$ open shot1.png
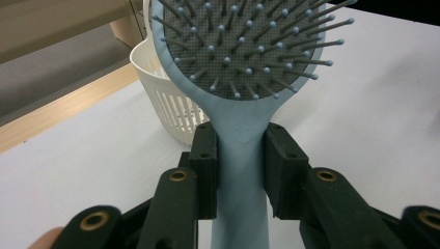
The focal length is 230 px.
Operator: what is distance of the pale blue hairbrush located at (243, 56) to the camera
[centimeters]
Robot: 8 cm
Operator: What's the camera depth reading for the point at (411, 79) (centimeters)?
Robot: 31 cm
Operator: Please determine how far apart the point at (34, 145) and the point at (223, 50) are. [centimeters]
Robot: 32 cm
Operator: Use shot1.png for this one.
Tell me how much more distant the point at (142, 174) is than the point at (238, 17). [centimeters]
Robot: 16 cm
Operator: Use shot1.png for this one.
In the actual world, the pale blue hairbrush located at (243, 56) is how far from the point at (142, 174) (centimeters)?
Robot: 20 cm
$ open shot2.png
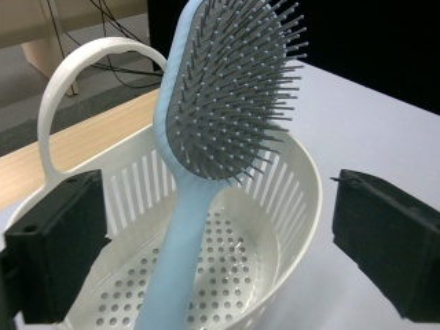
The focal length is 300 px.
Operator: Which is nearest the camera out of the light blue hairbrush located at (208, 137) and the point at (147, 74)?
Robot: The light blue hairbrush located at (208, 137)
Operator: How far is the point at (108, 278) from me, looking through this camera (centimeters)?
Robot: 21 cm
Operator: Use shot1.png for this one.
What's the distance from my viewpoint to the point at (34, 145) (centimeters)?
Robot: 29 cm
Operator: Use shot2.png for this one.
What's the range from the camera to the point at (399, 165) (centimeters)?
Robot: 34 cm
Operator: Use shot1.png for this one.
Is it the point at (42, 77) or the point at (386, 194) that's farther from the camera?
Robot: The point at (42, 77)
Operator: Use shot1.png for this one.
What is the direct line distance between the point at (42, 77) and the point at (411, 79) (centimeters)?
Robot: 216 cm
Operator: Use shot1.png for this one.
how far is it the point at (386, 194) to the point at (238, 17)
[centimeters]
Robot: 22 cm
